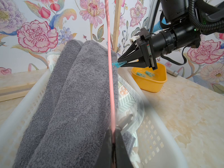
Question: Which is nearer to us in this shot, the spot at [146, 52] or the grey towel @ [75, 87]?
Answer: The grey towel @ [75, 87], by the look of it.

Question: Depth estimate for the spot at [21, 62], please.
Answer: I'd estimate 454 millimeters.

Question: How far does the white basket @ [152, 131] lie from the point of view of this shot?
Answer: It's about 183 millimeters away.

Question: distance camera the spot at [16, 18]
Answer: Maybe 381 millimeters.

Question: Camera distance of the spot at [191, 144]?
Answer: About 258 millimeters from the camera.

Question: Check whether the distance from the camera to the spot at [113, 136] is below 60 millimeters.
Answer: No

